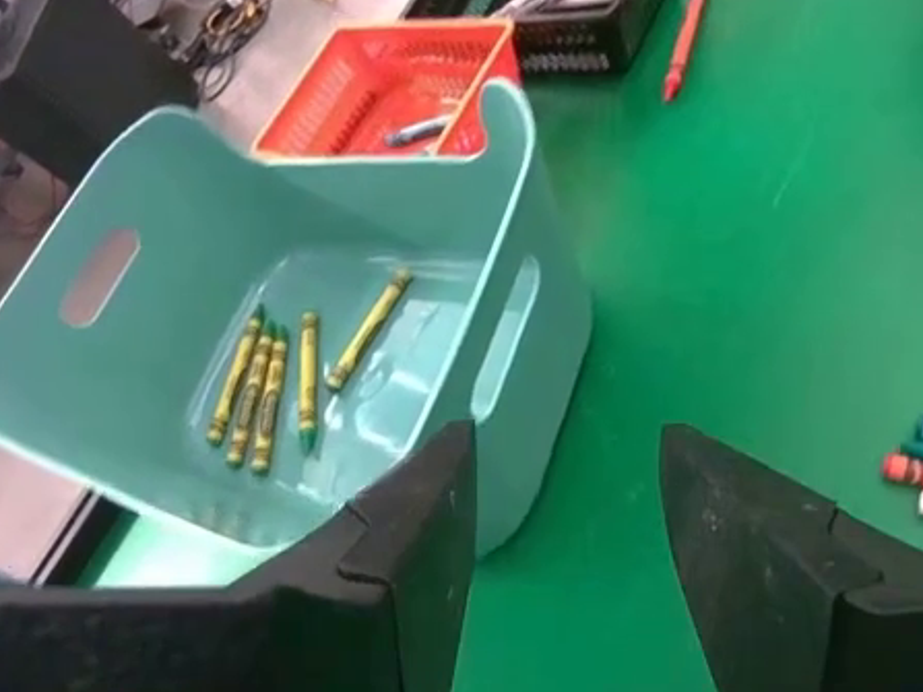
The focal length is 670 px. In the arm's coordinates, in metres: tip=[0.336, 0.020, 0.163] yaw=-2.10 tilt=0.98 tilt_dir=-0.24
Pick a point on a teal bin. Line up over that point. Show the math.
Teal bin: at (535, 350)
Where the gripper would land: (718, 621)
Error right in the picture ≈ -0.044 m
Error up in the picture ≈ 0.088 m
Picture right, in the arm's axes = (cos(yaw), sin(yaw)) = (cos(-2.10), sin(-2.10)) = (-0.505, -0.863)
Picture up, in the arm's axes = (-sin(yaw), cos(yaw)) = (0.863, -0.505)
Move = error right · picture right + error up · picture up = -0.044 · (-0.505, -0.863) + 0.088 · (0.863, -0.505) = (0.098, -0.006) m
New position = tip + move = (0.336, 0.020) + (0.098, -0.006) = (0.434, 0.014) m
Distance to move = √(0.098² + (-0.006)²) = 0.098 m
Lined up to begin with (within 0.02 m)? 0.098 ≥ 0.02, so no
